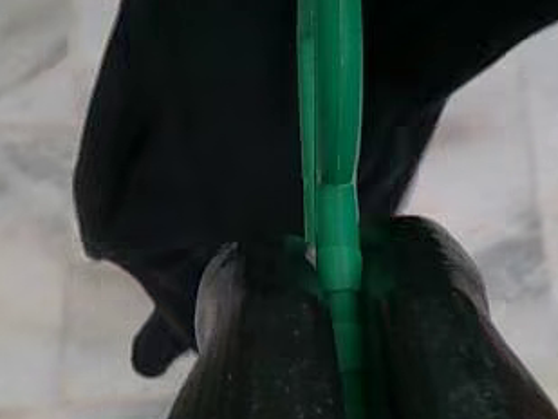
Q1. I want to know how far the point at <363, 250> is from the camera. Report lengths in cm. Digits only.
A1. 9

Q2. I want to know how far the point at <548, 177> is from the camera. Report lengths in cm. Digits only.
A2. 100

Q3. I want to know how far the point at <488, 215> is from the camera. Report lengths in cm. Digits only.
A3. 97

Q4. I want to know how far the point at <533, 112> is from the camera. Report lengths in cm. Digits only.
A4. 103

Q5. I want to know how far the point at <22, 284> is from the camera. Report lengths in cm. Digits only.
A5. 87

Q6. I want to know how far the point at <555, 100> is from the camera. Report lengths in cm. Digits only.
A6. 104

